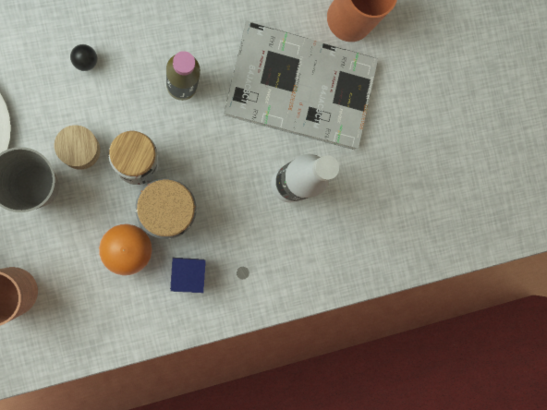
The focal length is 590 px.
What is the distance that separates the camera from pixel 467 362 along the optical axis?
53.80 inches

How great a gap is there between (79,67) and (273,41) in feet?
1.00

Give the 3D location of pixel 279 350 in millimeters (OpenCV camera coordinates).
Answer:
(17, 425, 1711)

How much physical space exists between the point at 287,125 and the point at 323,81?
3.69 inches

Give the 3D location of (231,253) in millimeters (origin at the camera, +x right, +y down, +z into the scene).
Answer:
(-67, 77, 936)

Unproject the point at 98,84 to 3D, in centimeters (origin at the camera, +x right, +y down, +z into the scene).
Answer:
(-27.2, -18.7, 91.4)

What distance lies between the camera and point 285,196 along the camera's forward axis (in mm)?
899

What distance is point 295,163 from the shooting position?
81.1 centimetres

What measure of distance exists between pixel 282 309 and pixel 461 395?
476 millimetres

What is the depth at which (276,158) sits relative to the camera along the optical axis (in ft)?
3.14

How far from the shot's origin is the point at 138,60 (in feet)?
3.04

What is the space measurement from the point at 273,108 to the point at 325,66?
0.11m

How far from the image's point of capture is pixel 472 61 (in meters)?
1.03

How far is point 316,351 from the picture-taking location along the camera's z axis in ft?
5.68

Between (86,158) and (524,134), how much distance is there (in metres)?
0.73

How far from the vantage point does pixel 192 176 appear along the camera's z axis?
93.2 cm

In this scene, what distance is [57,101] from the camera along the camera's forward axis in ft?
2.96
